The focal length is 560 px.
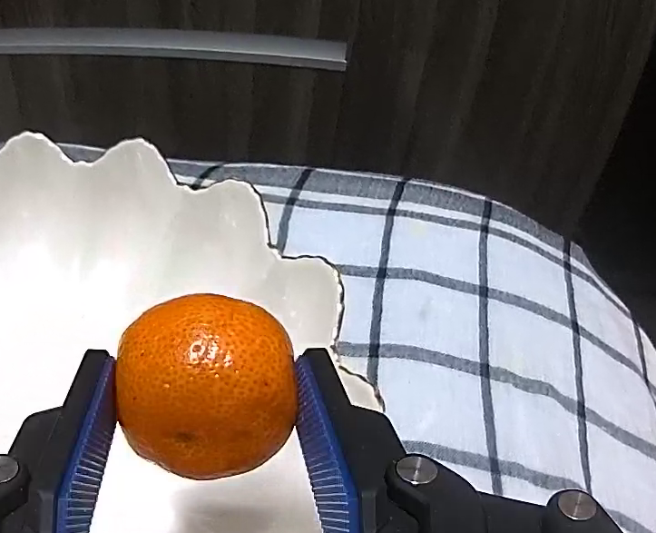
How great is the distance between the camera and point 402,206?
1.179ft

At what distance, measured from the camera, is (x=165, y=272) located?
27.0 cm

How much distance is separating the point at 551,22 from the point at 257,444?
68.0cm

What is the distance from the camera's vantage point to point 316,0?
59.9 cm

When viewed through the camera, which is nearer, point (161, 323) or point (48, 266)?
point (161, 323)

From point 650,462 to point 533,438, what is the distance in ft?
0.241

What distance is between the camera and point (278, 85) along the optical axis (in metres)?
0.677

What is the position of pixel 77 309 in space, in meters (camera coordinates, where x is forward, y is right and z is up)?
(0.265, -0.126, -0.024)

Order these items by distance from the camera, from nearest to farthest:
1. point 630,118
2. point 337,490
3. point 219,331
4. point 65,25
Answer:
point 337,490 < point 219,331 < point 65,25 < point 630,118

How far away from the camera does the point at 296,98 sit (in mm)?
693

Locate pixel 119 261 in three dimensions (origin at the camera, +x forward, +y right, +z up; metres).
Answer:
(0.271, -0.106, 0.001)

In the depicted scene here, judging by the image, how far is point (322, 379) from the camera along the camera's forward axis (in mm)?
111

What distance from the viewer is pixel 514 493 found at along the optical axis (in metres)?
0.237

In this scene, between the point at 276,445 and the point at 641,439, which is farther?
the point at 641,439

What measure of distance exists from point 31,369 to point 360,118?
0.572m

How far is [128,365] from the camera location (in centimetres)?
11.0

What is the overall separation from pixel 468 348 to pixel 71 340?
20.5cm

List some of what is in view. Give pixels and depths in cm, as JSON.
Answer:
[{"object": "checked cloth", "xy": [470, 314], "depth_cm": 30.8}, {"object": "orange mandarin", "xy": [204, 384], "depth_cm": 10.7}]
